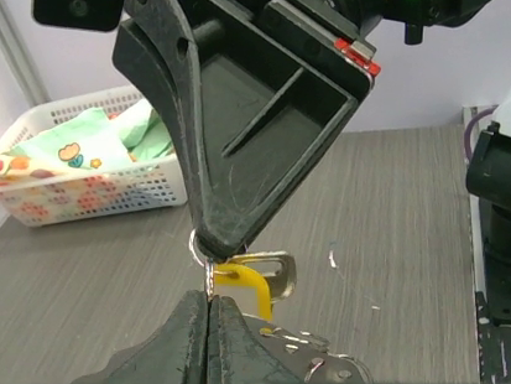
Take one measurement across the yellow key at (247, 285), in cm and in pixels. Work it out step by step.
Real span ≈ 2.1 cm
Edges: (220, 265), (272, 304)
Apparent span = √((272 − 220)² + (304 − 265)²) = 65 px
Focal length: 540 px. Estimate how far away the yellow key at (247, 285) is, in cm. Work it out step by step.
Depth = focal length × real span ÷ apparent span = 540 × 2.1 ÷ 65 = 17.4 cm
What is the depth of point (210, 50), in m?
0.202
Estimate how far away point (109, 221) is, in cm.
81.8
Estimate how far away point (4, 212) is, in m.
0.912
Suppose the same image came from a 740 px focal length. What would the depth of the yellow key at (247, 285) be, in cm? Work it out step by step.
Depth = focal length × real span ÷ apparent span = 740 × 2.1 ÷ 65 = 23.9 cm
